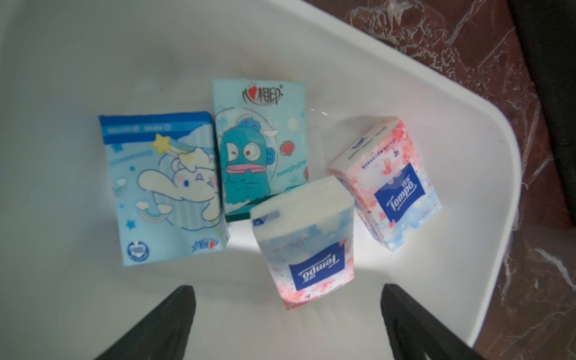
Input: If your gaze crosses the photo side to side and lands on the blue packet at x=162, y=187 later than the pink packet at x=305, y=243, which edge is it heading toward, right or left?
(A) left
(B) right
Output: A
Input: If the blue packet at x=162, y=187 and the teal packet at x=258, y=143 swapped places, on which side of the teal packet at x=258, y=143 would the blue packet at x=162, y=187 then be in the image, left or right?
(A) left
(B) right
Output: B
